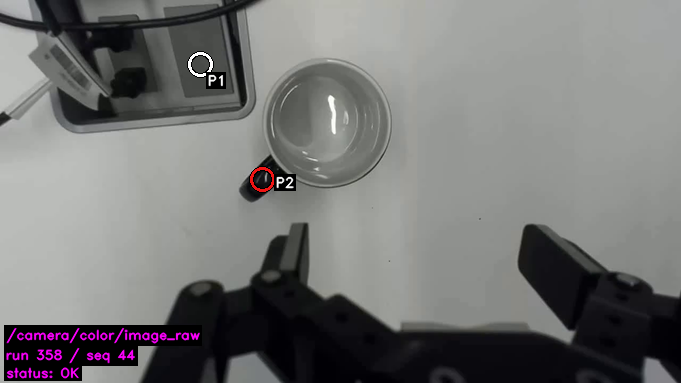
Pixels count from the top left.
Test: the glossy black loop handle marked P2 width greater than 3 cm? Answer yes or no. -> no
